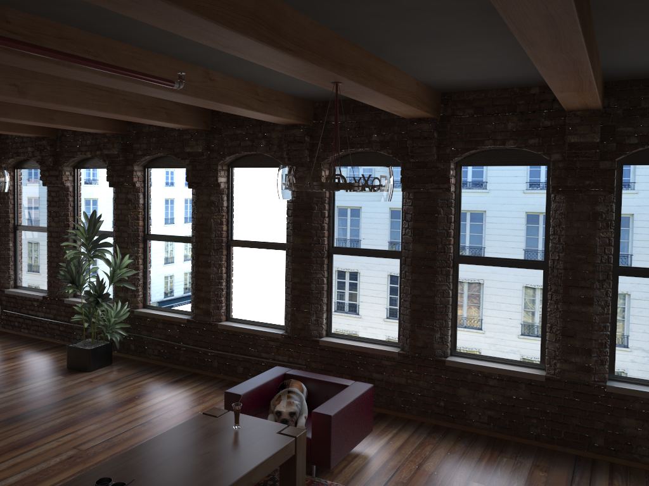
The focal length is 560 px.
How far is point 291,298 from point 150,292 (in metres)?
2.44

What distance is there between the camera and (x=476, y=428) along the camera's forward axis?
5.60 metres

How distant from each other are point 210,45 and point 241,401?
3.19 meters

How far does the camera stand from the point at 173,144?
7.32 metres

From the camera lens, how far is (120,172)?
780 cm

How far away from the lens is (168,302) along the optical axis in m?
7.74

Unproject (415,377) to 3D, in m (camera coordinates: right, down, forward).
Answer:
(0.95, 1.68, 5.89)

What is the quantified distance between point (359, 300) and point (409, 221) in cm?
113

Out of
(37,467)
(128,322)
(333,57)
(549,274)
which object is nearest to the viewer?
(333,57)

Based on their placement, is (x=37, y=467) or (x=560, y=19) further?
(x=37, y=467)

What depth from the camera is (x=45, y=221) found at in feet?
29.4

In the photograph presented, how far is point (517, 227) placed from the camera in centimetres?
555

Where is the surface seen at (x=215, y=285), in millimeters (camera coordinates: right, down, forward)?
(-1393, 868, 7154)

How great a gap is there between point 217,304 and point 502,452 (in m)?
3.77

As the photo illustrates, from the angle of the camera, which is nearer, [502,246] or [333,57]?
[333,57]

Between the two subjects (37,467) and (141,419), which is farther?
(141,419)

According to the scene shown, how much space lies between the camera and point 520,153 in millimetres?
5480

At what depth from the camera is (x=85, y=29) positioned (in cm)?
361

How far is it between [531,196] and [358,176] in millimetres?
2664

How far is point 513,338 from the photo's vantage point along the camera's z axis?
5.58 m

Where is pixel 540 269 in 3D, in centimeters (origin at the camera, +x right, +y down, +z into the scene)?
(209, 51, 543)

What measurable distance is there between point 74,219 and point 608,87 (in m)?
7.38

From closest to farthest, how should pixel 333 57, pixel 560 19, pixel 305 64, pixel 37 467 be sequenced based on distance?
pixel 560 19
pixel 305 64
pixel 333 57
pixel 37 467
